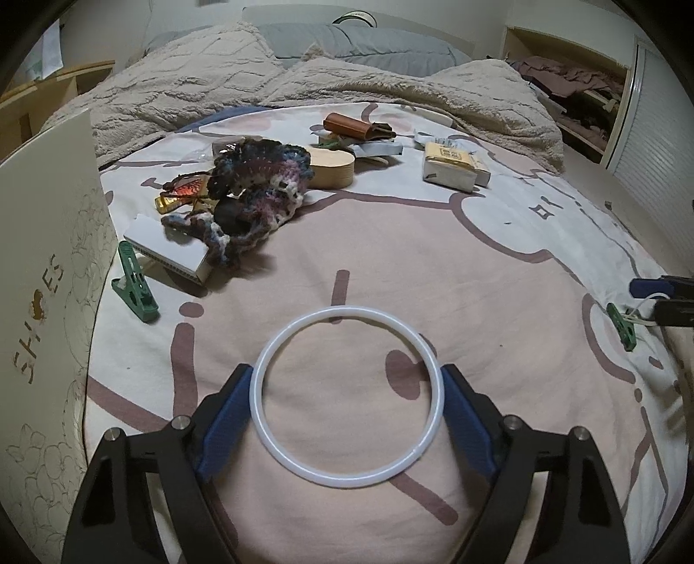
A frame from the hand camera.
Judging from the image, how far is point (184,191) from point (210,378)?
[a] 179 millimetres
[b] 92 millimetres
[a]

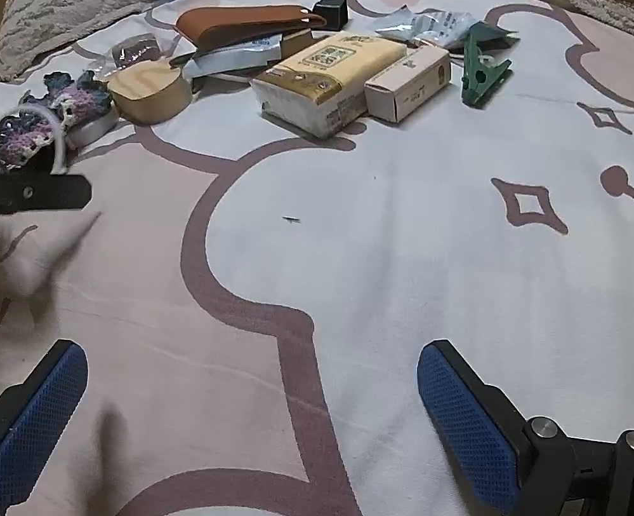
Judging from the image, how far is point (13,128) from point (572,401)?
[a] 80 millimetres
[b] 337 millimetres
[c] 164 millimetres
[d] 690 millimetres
[b]

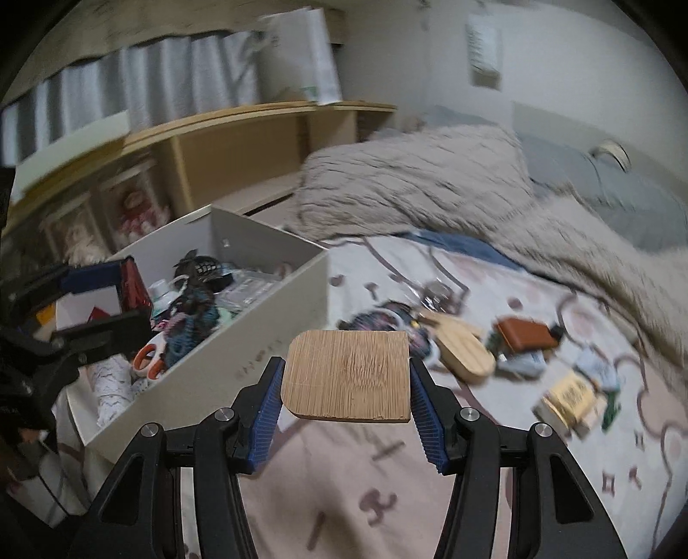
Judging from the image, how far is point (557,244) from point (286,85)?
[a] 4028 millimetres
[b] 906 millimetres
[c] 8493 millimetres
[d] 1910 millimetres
[b]

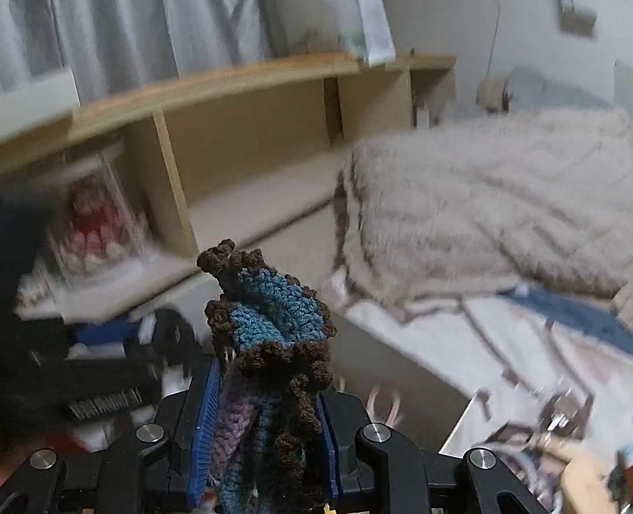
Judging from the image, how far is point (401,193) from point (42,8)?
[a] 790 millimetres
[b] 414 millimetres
[a]

